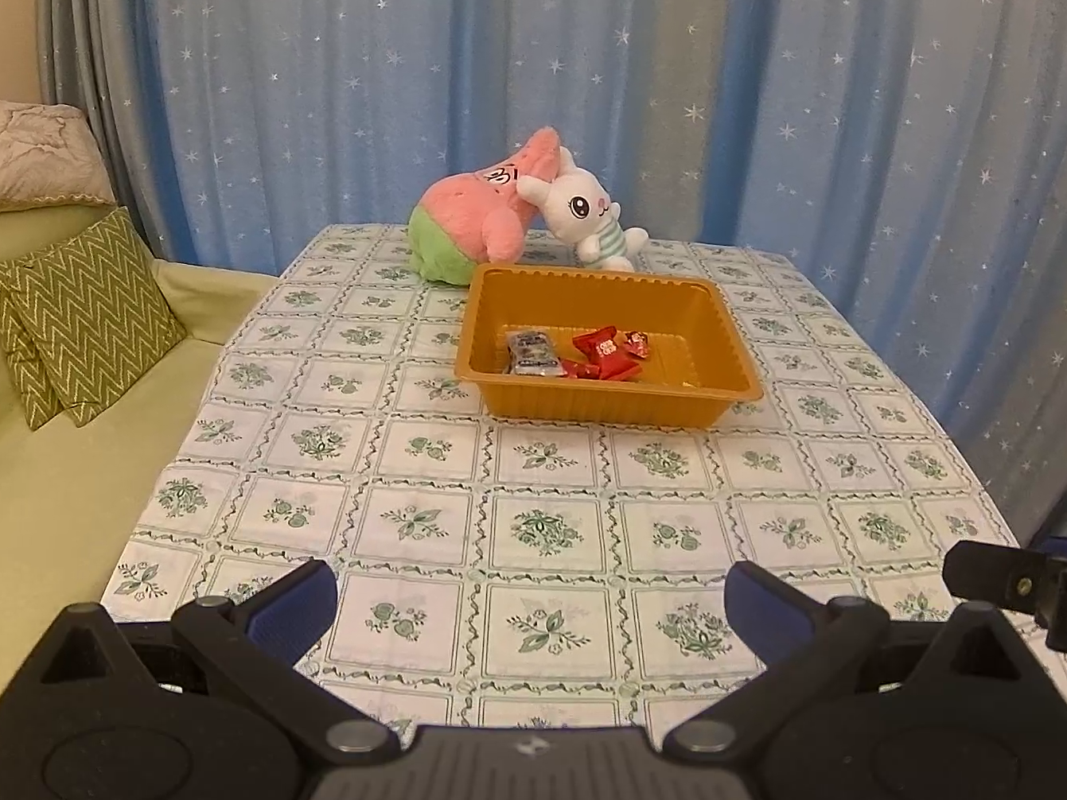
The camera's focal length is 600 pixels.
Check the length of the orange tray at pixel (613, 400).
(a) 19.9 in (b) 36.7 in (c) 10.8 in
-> c
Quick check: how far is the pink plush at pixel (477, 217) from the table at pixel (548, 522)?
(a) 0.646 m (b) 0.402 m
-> b
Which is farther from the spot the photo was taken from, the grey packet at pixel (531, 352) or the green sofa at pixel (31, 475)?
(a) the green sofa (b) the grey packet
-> a
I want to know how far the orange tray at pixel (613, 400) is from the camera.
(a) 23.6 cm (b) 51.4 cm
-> b
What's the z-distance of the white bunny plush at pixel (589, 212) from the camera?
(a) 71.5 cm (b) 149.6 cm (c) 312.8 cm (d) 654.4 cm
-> a
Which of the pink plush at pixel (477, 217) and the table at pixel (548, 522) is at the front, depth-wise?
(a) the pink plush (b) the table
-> b
